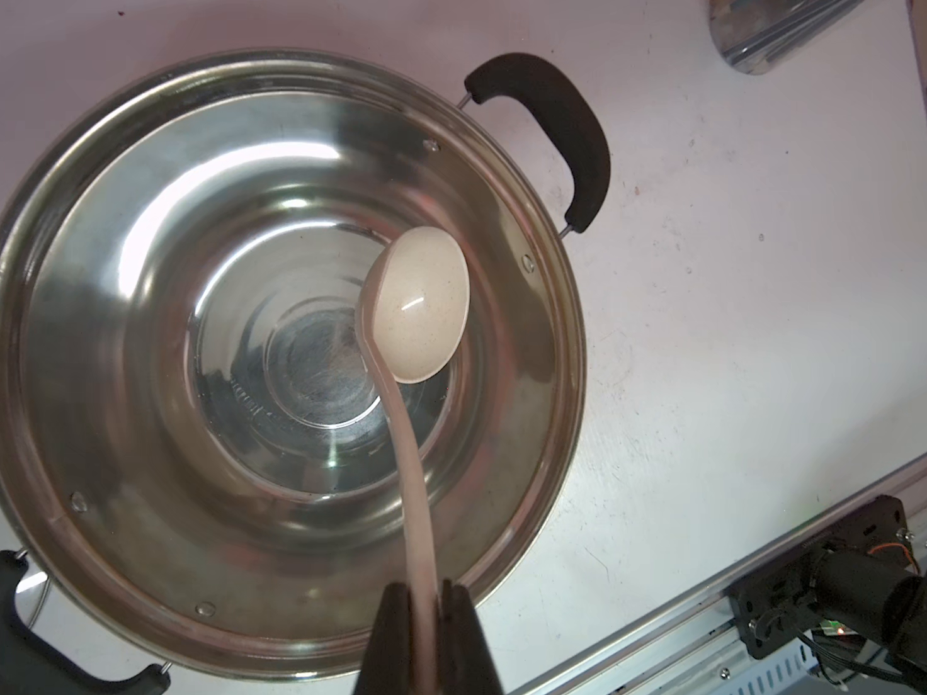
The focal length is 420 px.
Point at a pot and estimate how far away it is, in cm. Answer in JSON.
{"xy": [182, 423], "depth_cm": 26.0}
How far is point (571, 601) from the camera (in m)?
0.352
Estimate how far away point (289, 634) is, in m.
0.205
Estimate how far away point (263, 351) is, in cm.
29.2
